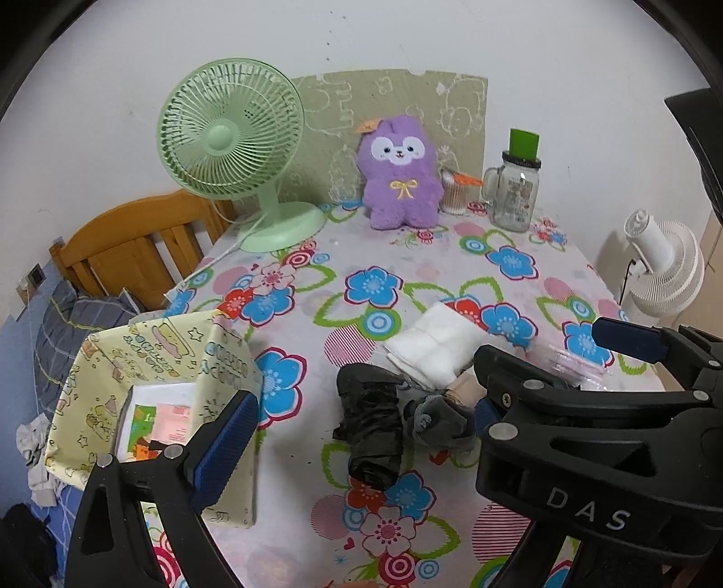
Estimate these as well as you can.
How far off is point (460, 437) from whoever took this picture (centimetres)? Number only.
16.7

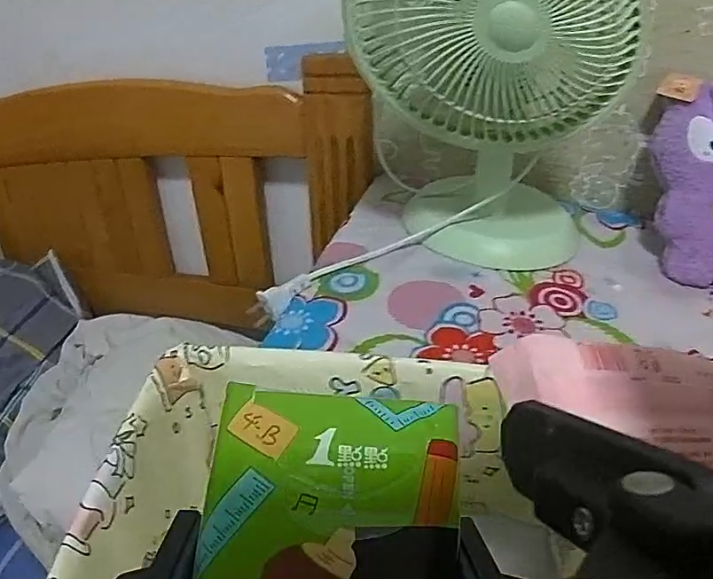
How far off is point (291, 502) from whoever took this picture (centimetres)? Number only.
9.6

